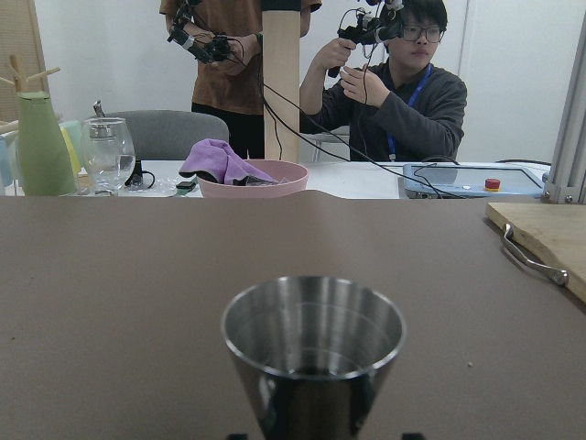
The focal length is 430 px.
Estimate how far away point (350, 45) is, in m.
1.17
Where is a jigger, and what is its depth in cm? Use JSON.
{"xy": [314, 343], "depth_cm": 13.2}
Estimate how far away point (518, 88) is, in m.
2.37
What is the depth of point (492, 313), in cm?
32.4
